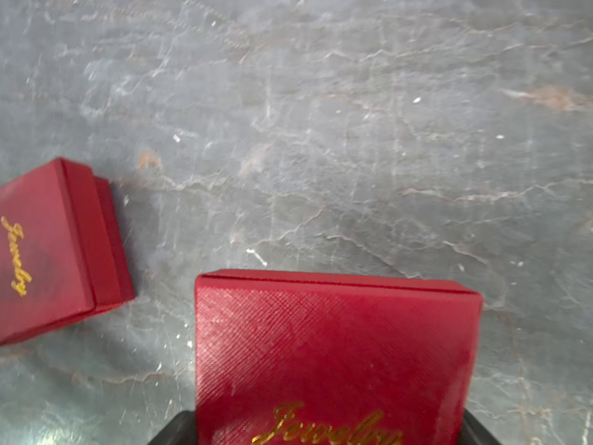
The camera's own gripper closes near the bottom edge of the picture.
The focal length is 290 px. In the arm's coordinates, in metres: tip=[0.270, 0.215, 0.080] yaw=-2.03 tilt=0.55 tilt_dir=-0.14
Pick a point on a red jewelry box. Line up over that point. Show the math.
Red jewelry box: pixel (336, 361)
Where the gripper would land: (322, 423)
Error right in the picture ≈ 0.006 m
Error up in the picture ≈ 0.022 m
Picture right, in the arm's axes = (cos(yaw), sin(yaw)) = (cos(-2.03), sin(-2.03)) = (-0.443, -0.896)
Picture up, in the arm's axes = (-sin(yaw), cos(yaw)) = (0.896, -0.443)
Move = error right · picture right + error up · picture up = 0.006 · (-0.443, -0.896) + 0.022 · (0.896, -0.443) = (0.017, -0.015) m
New position = tip + move = (0.270, 0.215) + (0.017, -0.015) = (0.287, 0.200) m
Distance to move = √(0.017² + (-0.015)²) = 0.023 m
Lined up before moving (within 0.02 m)? 0.023 ≥ 0.02, so no
